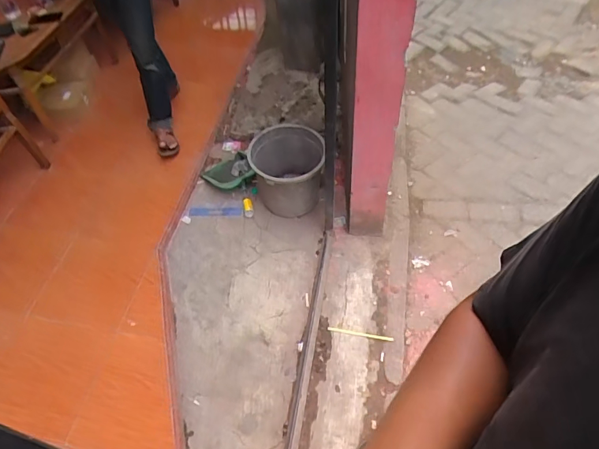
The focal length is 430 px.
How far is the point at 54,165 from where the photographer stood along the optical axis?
6.520 ft

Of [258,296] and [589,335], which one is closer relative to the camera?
[589,335]

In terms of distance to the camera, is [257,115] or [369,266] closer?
[369,266]

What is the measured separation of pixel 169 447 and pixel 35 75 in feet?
5.458

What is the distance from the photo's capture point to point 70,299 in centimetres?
161.2

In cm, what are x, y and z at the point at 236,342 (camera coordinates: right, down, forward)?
(-23.7, 44.3, 160.4)

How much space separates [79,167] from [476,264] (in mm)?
1807

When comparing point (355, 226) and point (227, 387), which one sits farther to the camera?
point (355, 226)

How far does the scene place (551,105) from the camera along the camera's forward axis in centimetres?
240.8

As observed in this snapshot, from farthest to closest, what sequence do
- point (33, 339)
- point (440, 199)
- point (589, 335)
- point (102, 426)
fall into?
point (440, 199), point (33, 339), point (102, 426), point (589, 335)

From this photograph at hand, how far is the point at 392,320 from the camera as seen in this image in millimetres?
1629

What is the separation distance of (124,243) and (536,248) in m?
1.819

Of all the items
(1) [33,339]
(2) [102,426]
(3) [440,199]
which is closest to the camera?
(2) [102,426]

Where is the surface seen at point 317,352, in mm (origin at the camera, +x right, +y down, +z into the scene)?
(64, 467, 1556)

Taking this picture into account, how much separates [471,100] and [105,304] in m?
2.174

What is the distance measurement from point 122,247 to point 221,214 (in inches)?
17.81

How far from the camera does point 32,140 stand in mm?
1902

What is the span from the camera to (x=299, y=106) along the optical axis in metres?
2.078

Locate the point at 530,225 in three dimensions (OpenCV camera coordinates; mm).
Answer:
(1020, 6, 1893)

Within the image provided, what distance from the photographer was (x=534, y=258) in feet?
1.097

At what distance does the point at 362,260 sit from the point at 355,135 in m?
0.598

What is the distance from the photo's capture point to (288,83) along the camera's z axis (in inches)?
80.36

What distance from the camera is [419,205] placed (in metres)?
1.977
